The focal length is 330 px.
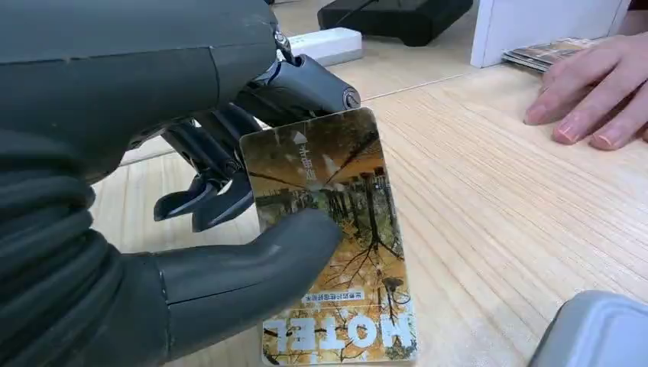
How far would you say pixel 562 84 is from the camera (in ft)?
0.810

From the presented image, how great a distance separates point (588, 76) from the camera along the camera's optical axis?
240 mm

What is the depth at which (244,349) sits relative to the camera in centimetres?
13.6

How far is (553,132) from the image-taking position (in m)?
0.230

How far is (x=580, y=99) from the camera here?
0.250m

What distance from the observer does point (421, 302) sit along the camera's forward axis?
0.140 m

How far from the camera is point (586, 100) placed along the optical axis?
9.08 inches

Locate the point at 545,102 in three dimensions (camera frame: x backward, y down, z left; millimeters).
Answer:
(-248, -63, -166)

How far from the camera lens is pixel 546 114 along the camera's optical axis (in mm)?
246

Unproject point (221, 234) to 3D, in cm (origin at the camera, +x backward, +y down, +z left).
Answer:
(-19.6, 2.9, 6.5)

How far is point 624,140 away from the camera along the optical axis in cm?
21.6
